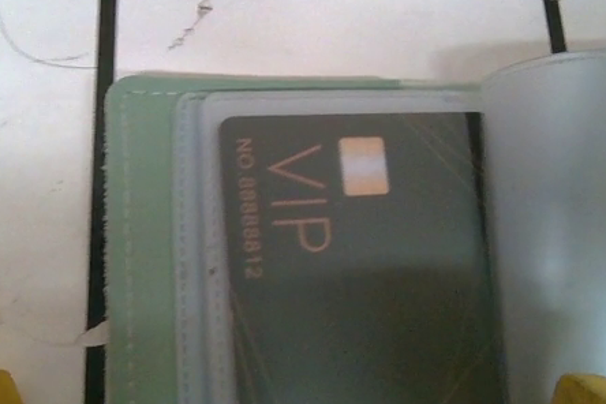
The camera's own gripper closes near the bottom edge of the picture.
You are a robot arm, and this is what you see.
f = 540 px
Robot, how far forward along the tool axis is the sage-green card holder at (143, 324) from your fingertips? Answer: 0.7 centimeters
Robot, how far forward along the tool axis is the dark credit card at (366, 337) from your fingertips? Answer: 0.5 centimeters
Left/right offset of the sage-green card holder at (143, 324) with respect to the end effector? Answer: left: 2.4 centimeters
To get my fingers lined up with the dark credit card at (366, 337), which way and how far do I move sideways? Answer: right: 1.5 centimeters
